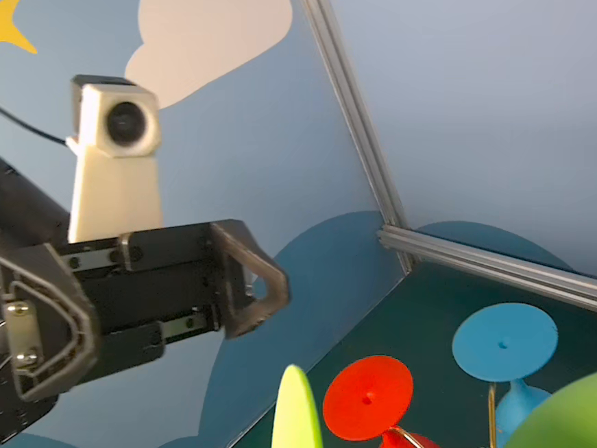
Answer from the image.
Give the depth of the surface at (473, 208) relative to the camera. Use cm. 78.0 centimeters
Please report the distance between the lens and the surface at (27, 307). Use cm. 21.2 centimeters
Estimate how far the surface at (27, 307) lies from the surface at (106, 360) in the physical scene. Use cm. 4.4 centimeters
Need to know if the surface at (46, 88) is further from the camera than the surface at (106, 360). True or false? true
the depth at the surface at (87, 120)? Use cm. 23.2 centimeters
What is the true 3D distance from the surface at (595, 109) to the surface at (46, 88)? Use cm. 70.2 centimeters
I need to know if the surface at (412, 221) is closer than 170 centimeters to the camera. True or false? true
